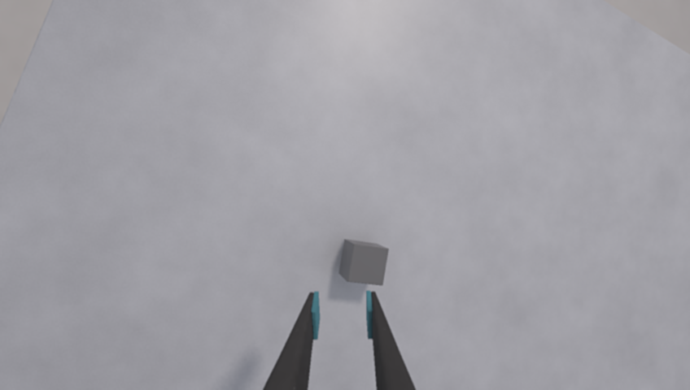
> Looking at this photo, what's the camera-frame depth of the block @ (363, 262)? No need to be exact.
24 cm.
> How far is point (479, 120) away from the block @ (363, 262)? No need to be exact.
15 cm.
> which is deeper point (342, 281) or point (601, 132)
Point (601, 132).
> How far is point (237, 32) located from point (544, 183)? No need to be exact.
27 cm.
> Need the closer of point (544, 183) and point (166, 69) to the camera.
Point (166, 69).
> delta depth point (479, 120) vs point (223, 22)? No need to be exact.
5 cm.
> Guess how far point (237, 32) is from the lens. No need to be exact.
24 cm.
